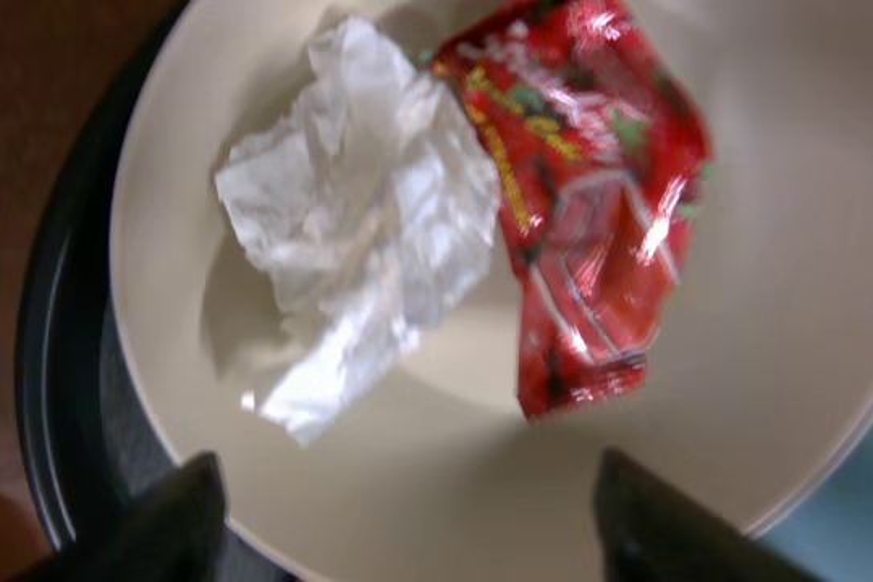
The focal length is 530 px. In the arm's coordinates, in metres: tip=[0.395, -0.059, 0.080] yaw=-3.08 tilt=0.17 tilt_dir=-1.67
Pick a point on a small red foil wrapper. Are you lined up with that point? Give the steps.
Small red foil wrapper: pixel (590, 210)
Where the gripper would land: (405, 320)
Offset right in the picture: about 0.048 m
Offset up in the picture: about 0.041 m
Picture right, in the arm's axes = (cos(yaw), sin(yaw)) = (cos(-3.08), sin(-3.08)) = (-0.998, -0.062)
Picture up, in the arm's axes = (-sin(yaw), cos(yaw)) = (0.062, -0.998)
Move = offset right * picture right + offset up * picture up = 0.048 * (-0.998, -0.062) + 0.041 * (0.062, -0.998) = (-0.045, -0.044) m
Goal = tip + move = (0.395, -0.059) + (-0.045, -0.044) = (0.350, -0.103) m
Length of the move = sqrt((-0.045)^2 + (-0.044)^2) = 0.063 m
Lined up (within 0.02 m)? 0.063 >= 0.02, so no
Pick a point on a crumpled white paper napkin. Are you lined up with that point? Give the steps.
Crumpled white paper napkin: pixel (356, 227)
Where the gripper would land: (405, 320)
Offset right in the picture: about -0.013 m
Offset up in the picture: about 0.038 m
Picture right, in the arm's axes = (cos(yaw), sin(yaw)) = (cos(-3.08), sin(-3.08)) = (-0.998, -0.062)
Picture up, in the arm's axes = (-sin(yaw), cos(yaw)) = (0.062, -0.998)
Move = offset right * picture right + offset up * picture up = -0.013 * (-0.998, -0.062) + 0.038 * (0.062, -0.998) = (0.015, -0.037) m
Goal = tip + move = (0.395, -0.059) + (0.015, -0.037) = (0.410, -0.096) m
Length of the move = sqrt(0.015^2 + (-0.037)^2) = 0.040 m
Lined up (within 0.02 m)? 0.040 >= 0.02, so no
